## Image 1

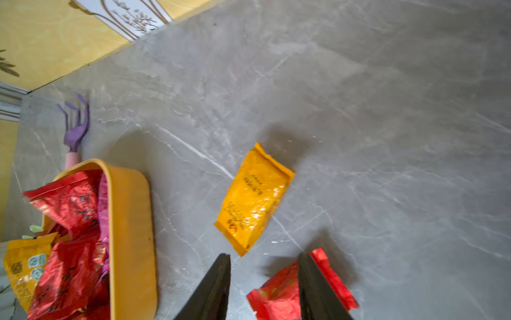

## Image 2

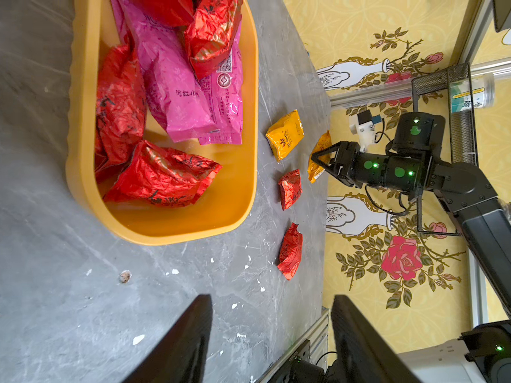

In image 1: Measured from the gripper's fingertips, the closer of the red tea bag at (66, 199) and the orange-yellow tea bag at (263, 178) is the orange-yellow tea bag.
